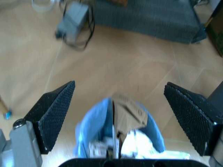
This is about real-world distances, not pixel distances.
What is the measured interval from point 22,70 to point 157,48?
86.7 centimetres

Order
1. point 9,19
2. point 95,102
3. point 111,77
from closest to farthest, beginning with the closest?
point 95,102, point 111,77, point 9,19

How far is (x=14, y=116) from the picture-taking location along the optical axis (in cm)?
51.4

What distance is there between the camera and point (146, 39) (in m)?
0.84

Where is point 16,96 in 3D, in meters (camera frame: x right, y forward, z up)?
(-0.467, 0.554, -0.045)

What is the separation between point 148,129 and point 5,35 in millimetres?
930

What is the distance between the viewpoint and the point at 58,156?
0.47 meters

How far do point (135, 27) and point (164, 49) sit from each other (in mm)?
245

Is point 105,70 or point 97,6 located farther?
point 97,6

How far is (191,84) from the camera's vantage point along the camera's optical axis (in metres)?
0.71

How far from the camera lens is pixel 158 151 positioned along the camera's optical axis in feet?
1.03

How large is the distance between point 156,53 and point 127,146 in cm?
63.5

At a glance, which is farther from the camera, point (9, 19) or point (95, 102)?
point (9, 19)

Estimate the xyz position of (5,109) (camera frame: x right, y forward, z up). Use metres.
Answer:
(-0.451, 0.478, -0.079)

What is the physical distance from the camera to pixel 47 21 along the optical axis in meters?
0.80

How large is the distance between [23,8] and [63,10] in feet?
0.96

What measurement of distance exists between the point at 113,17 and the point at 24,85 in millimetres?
644

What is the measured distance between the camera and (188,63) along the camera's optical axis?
0.79 meters

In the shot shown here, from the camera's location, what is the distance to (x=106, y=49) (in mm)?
749

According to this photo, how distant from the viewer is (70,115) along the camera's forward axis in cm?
54.3

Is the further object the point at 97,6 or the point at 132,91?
the point at 97,6

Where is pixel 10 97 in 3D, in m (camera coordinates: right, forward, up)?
(-0.495, 0.549, -0.047)

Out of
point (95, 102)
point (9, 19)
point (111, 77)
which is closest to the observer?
point (95, 102)
